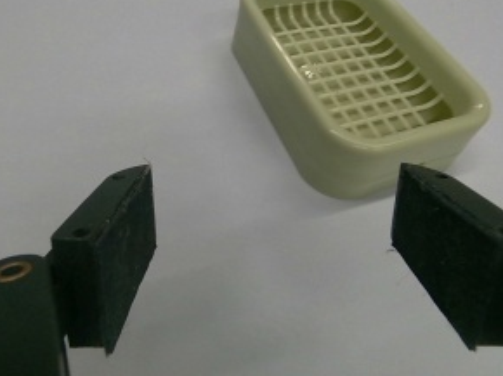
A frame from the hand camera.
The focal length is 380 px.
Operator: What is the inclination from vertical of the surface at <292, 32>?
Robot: 89°.
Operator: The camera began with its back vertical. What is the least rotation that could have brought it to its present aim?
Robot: 57°.
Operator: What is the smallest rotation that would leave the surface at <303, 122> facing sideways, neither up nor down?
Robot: 4°.
